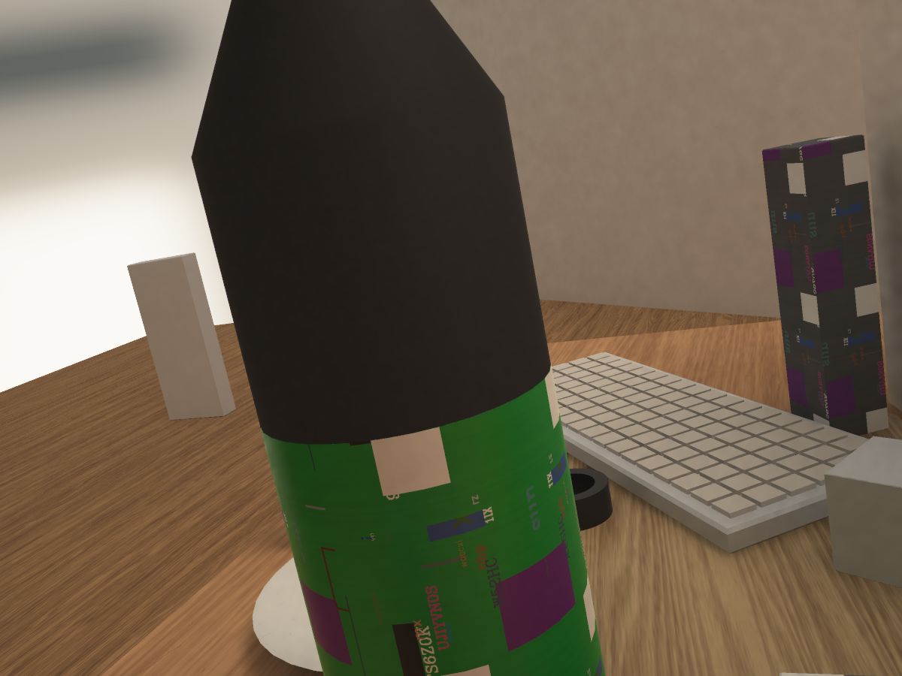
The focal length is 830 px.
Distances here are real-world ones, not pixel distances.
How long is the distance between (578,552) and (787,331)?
360 millimetres

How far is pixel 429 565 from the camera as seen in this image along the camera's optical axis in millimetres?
214

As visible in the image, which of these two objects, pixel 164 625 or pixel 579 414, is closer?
pixel 164 625

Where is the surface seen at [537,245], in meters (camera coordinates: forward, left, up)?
(4.537, -0.475, 0.508)

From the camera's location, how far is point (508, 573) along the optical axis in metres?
0.220

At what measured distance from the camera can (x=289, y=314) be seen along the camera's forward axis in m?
0.205

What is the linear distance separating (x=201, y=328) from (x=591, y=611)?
3.334 metres

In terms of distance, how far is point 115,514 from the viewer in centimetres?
258.0

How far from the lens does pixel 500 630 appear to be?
221 mm

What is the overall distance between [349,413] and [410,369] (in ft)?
0.063

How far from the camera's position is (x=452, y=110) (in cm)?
20.0

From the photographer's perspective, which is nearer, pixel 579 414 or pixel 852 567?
pixel 852 567

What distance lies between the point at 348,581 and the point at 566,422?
1.307 ft

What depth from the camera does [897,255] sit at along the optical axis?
51.6cm

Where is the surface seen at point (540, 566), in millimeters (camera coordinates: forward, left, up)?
(226, -24, -63)

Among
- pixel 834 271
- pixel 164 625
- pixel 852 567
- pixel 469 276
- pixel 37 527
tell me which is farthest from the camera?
pixel 37 527

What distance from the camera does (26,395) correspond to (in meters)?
4.852
